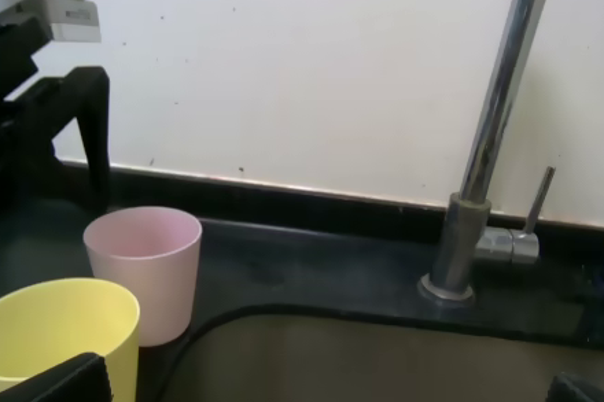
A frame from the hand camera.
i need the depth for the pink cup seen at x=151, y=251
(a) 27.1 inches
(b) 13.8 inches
(b) 13.8 inches
